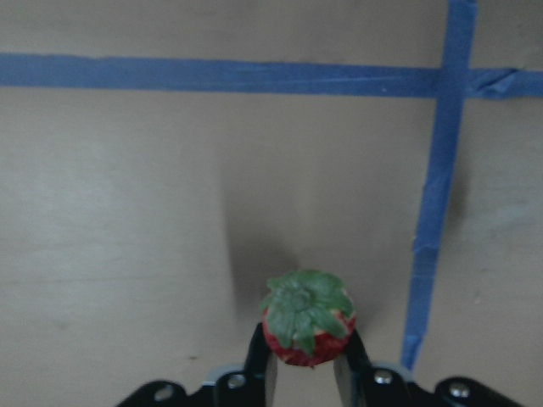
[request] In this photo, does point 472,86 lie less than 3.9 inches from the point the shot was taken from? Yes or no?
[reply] no
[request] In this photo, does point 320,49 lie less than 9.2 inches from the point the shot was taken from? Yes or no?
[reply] yes
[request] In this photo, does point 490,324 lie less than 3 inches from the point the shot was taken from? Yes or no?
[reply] no
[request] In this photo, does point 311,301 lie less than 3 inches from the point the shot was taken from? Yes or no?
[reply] no
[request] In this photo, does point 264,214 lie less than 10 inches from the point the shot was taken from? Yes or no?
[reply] yes
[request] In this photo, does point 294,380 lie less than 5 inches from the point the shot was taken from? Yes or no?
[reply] no
